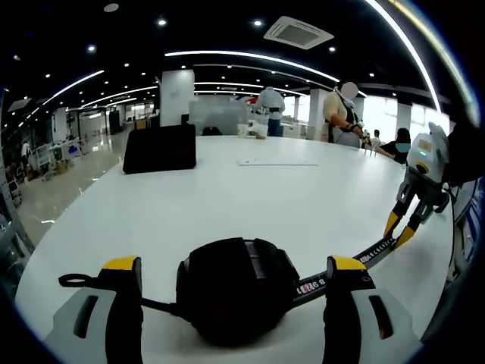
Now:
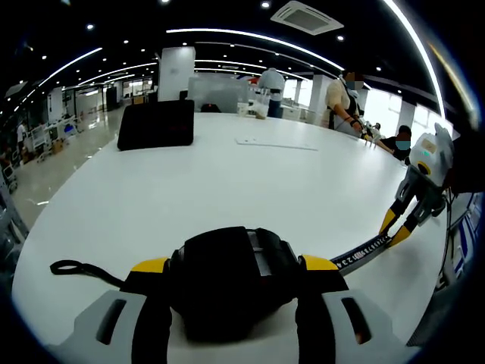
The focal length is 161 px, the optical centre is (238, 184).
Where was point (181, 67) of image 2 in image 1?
[181, 91]
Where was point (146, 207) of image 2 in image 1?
[153, 227]
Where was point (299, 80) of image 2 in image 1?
[297, 97]
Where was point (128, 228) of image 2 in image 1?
[136, 246]
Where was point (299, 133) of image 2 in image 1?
[299, 150]
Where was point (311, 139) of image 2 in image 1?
[311, 155]
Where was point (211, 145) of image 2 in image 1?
[214, 168]
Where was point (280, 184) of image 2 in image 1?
[281, 201]
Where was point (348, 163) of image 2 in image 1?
[348, 174]
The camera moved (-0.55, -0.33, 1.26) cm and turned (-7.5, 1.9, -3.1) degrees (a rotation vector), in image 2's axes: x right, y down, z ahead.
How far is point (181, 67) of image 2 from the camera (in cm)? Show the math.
Match in image 1: (181, 91)
Lens distortion: too large to triangulate
Estimated depth ≈ 348.4 cm
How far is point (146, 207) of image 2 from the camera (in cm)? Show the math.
Match in image 1: (153, 227)
Lens distortion: too large to triangulate
Estimated depth ≈ 20.2 cm
